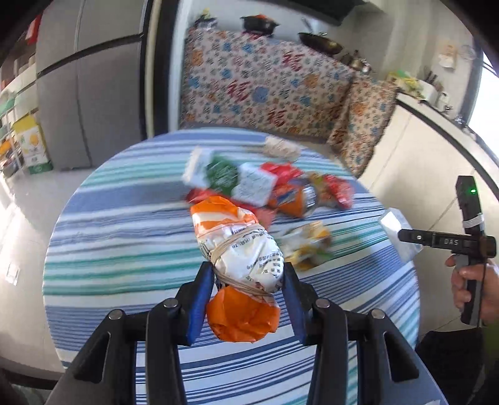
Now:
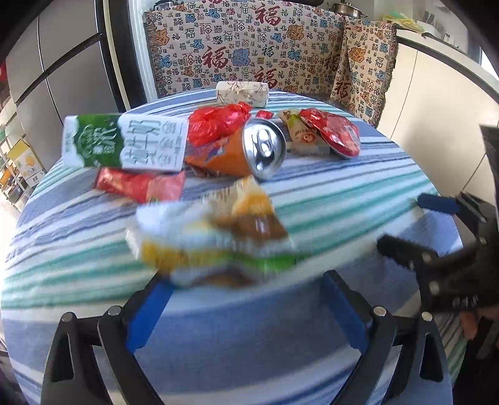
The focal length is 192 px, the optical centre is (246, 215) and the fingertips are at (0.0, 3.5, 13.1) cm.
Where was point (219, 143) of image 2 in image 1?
[279, 191]
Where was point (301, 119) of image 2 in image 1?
[322, 182]
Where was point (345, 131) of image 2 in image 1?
[345, 193]
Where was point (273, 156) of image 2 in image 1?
[312, 206]
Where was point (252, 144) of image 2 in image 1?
[304, 200]
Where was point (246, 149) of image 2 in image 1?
[302, 202]
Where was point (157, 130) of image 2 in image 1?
[259, 180]
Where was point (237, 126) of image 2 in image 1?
[286, 180]
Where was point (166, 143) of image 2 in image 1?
[261, 188]
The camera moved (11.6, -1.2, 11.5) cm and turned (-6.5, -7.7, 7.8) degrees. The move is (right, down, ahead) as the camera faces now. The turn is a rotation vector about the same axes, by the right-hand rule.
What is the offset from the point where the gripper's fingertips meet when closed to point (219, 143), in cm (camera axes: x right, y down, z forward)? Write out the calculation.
Match in image 1: (279, 191)
Lens distortion: small
With the camera's turn undone = (279, 191) rotated by (6.5, 7.7, -7.8) degrees = (302, 161)
Parallax in x = 302 - 219 = 83 px
Pixels from centre = 302 - 246 = 56 px
Depth = (focal length · move right - pixels from centre · move ahead) / parallax = (192 · 11.6 - 56 · 11.5) / 83 = (2227.2 - 644) / 83 = 1583.2 / 83 = 19.1 cm
Right of the camera ≈ -2.8 cm
Down from the camera ≈ -7.7 cm
From the fingertips = (right, down, depth) - fingertips = (-2.8, -7.7, 19.1) - (0.0, 3.5, 13.1) = (-2.8, -11.2, 6.0) cm
Is that point where the fingertips would close? no
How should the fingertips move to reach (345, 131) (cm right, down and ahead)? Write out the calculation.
Match in image 1: (345, 193)
Lens distortion: too large to triangulate
Depth ≈ 18.2 cm
Right of the camera ≈ 11.2 cm
Down from the camera ≈ -9.5 cm
From the fingertips = (right, down, depth) - fingertips = (11.2, -9.5, 18.2) - (0.0, 3.5, 13.1) = (11.2, -13.0, 5.1) cm
Is that point where the fingertips would close? no
